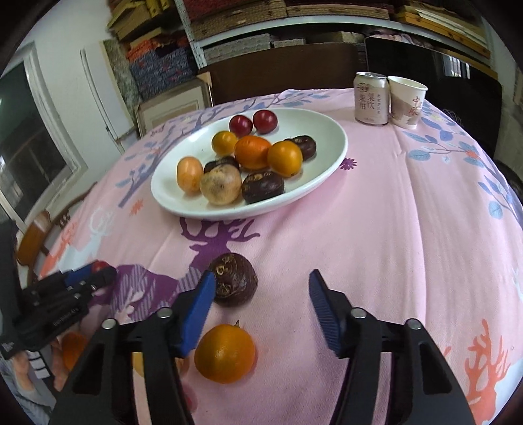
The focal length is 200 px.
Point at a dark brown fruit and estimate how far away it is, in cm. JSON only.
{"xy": [234, 283], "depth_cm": 13.4}
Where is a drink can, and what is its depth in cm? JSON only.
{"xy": [371, 98], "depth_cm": 24.6}
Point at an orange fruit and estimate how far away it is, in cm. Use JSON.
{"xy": [225, 356], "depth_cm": 9.5}
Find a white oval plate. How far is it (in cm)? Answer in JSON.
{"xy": [327, 131], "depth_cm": 24.2}
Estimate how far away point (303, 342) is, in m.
0.116
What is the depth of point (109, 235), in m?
0.245
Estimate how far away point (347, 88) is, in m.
0.809
